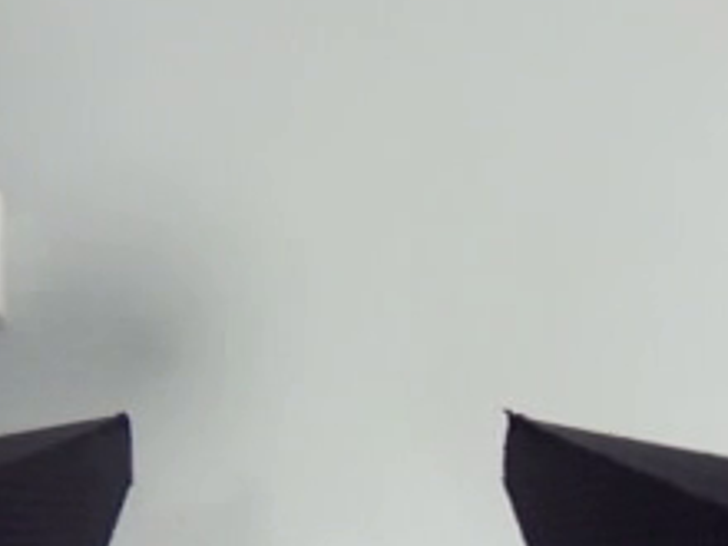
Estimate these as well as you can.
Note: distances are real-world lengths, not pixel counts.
distance from pixel [451, 249] to pixel [355, 256] is roughly 32 millimetres
Pixel [355, 256] appears at a camera distance of 220 millimetres.
Of pixel [150, 345] and pixel [71, 448], the one sitting further away is pixel [150, 345].
